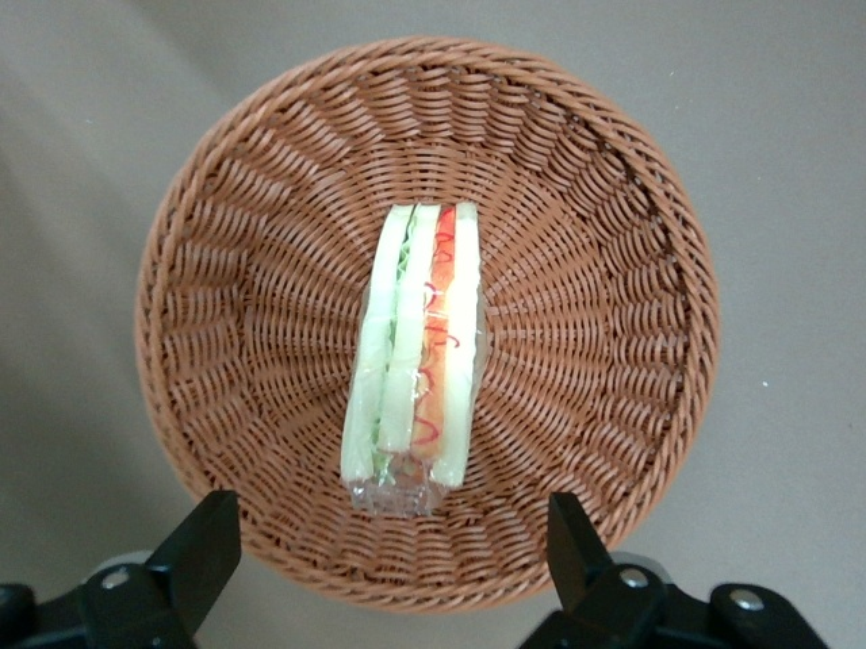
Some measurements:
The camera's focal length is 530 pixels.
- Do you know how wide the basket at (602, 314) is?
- 0.291m
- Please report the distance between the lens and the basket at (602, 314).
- 0.303m
